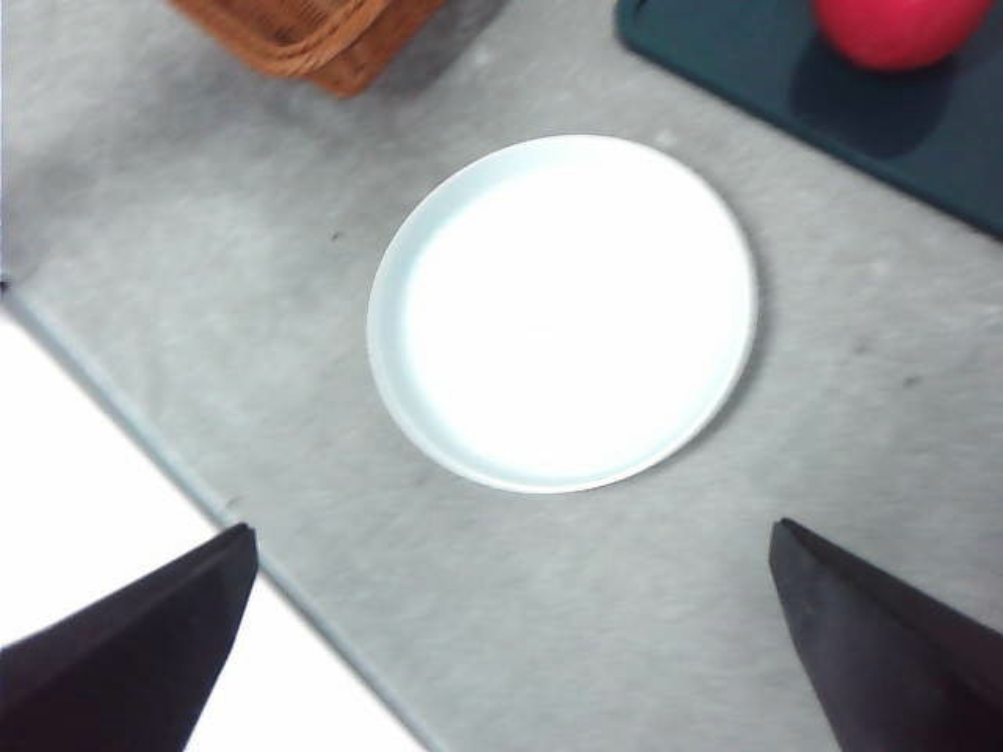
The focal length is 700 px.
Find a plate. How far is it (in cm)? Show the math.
Pixel: (561, 312)
Opposite edges: (367, 314), (757, 314)
Apparent size = 757 − 367 = 390 px
Physical size ≈ 19.0 cm
Depth = focal length × physical size ÷ apparent size = 700 × 19.0 ÷ 390 = 34.1 cm
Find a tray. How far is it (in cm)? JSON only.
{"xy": [815, 94], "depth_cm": 35.6}
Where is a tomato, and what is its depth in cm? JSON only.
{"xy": [898, 30], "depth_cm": 31.5}
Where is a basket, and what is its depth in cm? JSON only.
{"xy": [322, 33], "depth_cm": 37.3}
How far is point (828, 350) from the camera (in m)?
0.320
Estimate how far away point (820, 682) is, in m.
0.107
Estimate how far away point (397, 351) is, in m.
0.362
